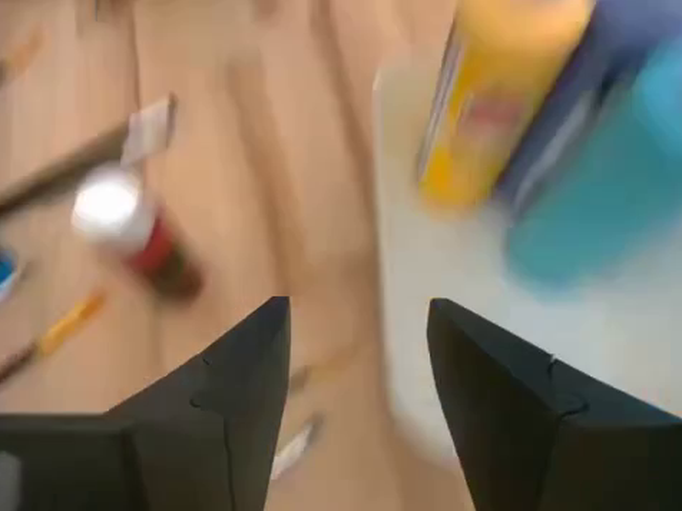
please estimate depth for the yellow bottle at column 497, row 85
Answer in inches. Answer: 7.7 inches.
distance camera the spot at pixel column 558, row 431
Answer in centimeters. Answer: 6.0 centimeters.
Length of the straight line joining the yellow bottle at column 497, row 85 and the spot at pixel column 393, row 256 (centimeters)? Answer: 12.0 centimeters.
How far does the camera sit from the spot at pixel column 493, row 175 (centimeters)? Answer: 26.7 centimeters.
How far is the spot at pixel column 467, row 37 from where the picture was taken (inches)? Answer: 7.2 inches.
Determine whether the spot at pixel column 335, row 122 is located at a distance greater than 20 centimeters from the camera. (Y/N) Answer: Y.
